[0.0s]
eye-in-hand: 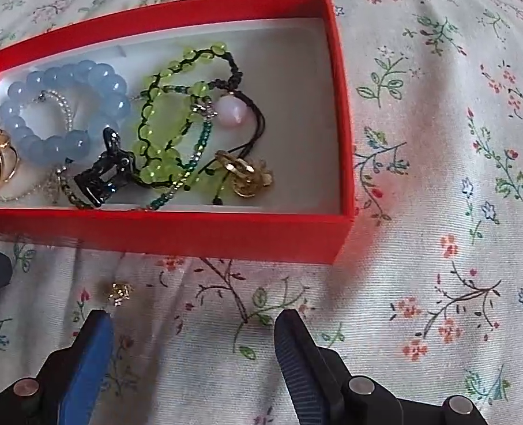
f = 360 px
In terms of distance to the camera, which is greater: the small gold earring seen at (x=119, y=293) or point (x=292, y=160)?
It's the small gold earring seen at (x=119, y=293).
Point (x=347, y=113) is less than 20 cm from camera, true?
yes
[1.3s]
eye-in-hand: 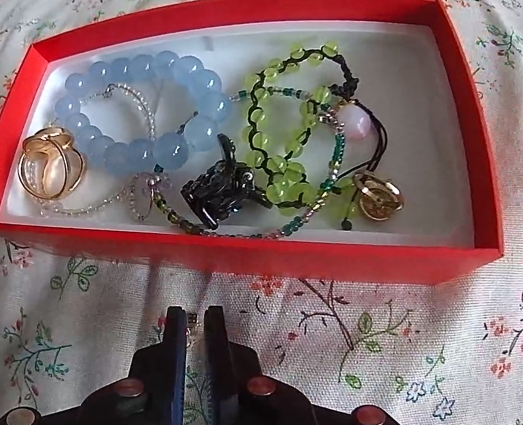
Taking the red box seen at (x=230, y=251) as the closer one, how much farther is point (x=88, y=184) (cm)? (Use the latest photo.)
3.0 cm farther.
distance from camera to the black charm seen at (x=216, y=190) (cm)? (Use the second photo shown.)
Approximately 9.7 cm.
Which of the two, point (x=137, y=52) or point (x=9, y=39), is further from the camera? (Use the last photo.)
Point (x=9, y=39) sits farther back.
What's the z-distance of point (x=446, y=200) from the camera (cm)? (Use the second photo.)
9.5 cm.
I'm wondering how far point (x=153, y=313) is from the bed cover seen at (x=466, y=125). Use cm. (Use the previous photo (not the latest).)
The distance is about 17.6 cm.
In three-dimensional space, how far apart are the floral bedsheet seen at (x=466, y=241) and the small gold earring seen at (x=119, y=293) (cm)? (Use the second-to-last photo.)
I'd say 15.8 cm.
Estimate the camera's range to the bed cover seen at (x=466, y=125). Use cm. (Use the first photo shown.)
Estimated at 15.9 cm.
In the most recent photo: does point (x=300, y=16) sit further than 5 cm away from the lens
yes
